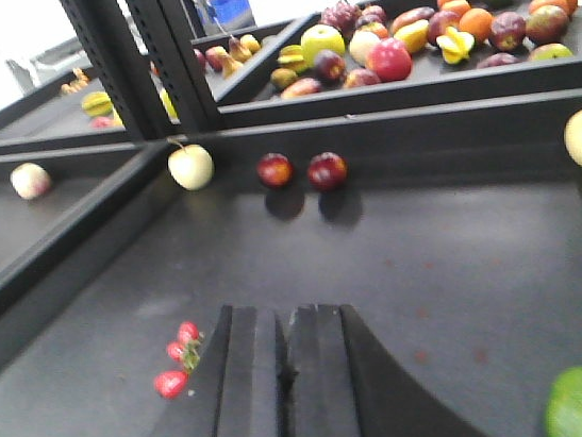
The range from the camera to the spot at pixel x=225, y=141 is 1013 millimetres.
Between the spot at pixel x=408, y=259 and the spot at pixel x=462, y=173, the greater distance from the camera belongs to the spot at pixel x=462, y=173.
As far as I can tell, the spot at pixel x=181, y=336 is 568 millimetres from the camera.
The camera sees the spot at pixel x=177, y=387 at a depth of 547 millimetres.
In camera coordinates, the spot at pixel x=253, y=434 has a depth of 81 millimetres.
Seen from the camera, the spot at pixel x=205, y=372 lies at a depth of 98 millimetres.
